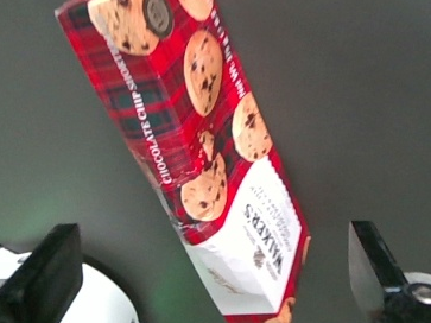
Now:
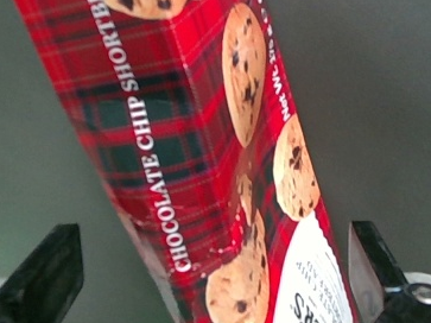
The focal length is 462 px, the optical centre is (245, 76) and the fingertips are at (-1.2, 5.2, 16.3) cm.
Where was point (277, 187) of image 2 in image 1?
[235, 139]
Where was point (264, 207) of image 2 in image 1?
[224, 152]
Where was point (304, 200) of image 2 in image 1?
[258, 148]
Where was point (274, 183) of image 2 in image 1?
[233, 137]
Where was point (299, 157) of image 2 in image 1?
[254, 120]
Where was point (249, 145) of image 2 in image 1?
[210, 114]
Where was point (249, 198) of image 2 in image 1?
[211, 145]
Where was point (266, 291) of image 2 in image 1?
[224, 200]
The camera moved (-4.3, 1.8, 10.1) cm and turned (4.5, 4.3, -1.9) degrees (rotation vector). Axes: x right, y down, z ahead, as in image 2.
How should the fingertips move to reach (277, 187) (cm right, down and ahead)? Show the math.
Match in image 1: (235, 139)
Lens distortion: small
With the camera's turn undone = (235, 139) rotated by (-4.5, -4.3, 1.9) degrees = (197, 176)
Shift in x = 197 - 277 = -80 px
Pixels from centre = 197 - 245 = -48 px
Depth = (focal length × move right - pixels from centre × move ahead) / shift = (462 × (-4.3) - (-48) × 10.1) / (-80) = (-1986.6 - (-484.8)) / (-80) = -1501.8 / (-80) = 18.8 cm
Right of the camera = (x - centre x) × depth / focal length = (277 - 245) × 18.8 / 462 = 1.3 cm
Down from the camera = (y - centre y) × depth / focal length = (187 - 76) × 18.8 / 462 = 4.5 cm
From the fingertips = (right, down, depth) - fingertips = (1.3, 4.5, 18.8) - (-1.2, 5.2, 16.3) = (2.5, -0.7, 2.5) cm
Is that point where the fingertips would close? no
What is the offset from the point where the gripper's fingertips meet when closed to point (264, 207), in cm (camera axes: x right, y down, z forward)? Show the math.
Match in image 1: (224, 152)
Lens distortion: small
With the camera's turn undone = (224, 152) rotated by (-4.5, -4.3, 1.9) degrees = (185, 189)
Shift in x = 185 - 264 = -79 px
Pixels from centre = 185 - 245 = -60 px
Depth = (focal length × move right - pixels from centre × move ahead) / shift = (462 × (-4.3) - (-60) × 10.1) / (-79) = (-1986.6 - (-606)) / (-79) = -1380.6 / (-79) = 17.5 cm
Right of the camera = (x - centre x) × depth / focal length = (264 - 245) × 17.5 / 462 = 0.7 cm
Down from the camera = (y - centre y) × depth / focal length = (207 - 76) × 17.5 / 462 = 5.0 cm
From the fingertips = (right, down, depth) - fingertips = (0.7, 5.0, 17.5) - (-1.2, 5.2, 16.3) = (1.9, -0.2, 1.2) cm
Is that point where the fingertips would close? maybe
